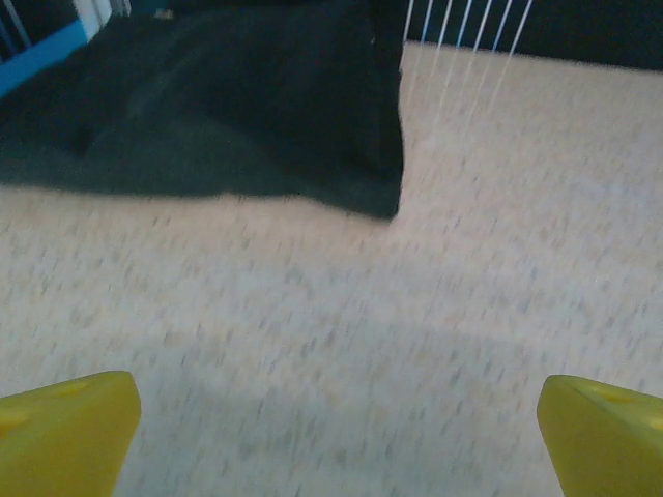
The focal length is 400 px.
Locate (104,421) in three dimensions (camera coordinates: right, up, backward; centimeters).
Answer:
(-4.6, -3.6, -8.2)

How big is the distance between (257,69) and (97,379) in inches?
8.58

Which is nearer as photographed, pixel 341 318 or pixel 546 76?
pixel 341 318

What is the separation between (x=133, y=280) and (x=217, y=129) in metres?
0.081

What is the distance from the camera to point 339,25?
0.979ft

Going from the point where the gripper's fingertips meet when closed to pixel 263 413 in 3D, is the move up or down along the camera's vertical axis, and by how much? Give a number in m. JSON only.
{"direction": "down", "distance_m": 0.028}

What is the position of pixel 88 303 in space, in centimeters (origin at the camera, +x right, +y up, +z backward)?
(-10.8, -2.5, -17.7)

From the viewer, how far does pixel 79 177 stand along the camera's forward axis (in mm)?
202

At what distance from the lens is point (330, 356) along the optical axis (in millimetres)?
168

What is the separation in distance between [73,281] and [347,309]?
0.127 m

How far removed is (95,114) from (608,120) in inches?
14.62

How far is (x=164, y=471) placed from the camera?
0.134 meters

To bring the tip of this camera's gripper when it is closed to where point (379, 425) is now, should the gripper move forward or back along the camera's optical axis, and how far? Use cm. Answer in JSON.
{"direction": "forward", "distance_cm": 5.7}

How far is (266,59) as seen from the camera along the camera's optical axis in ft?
0.860

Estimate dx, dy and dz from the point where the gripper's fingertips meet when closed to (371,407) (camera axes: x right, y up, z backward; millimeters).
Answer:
(14, -27, -61)

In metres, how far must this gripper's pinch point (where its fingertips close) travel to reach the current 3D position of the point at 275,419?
0.067

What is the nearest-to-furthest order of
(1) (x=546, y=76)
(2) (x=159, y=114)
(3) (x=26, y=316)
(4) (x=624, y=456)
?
(4) (x=624, y=456) < (3) (x=26, y=316) < (2) (x=159, y=114) < (1) (x=546, y=76)

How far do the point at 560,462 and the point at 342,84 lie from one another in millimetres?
225

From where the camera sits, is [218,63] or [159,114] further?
[218,63]

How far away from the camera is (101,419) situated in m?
0.081

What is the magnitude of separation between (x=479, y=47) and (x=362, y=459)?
0.415 meters

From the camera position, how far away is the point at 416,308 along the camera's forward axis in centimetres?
18.7

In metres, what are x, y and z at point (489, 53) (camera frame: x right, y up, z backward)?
(0.161, 0.198, -0.407)

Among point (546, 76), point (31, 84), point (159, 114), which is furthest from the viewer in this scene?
point (546, 76)

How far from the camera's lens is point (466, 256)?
0.212 metres

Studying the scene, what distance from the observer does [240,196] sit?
0.757ft
